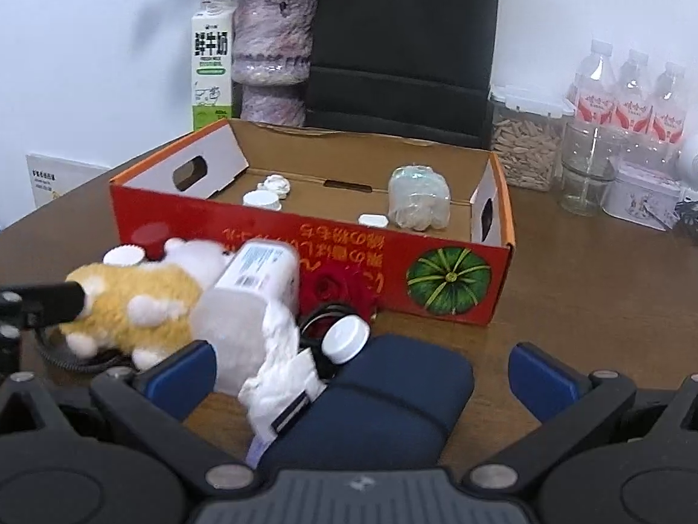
### I need the width of the white cap. Answer in centimetres. Digits only.
3

### Tell me the distance from the viewpoint to the white cap. Answer in centimetres. Digits only.
26

### Say how far the white cap at (345, 338) is from the dark blue pouch at (393, 400). Answer in centimetres. Digits only.
6

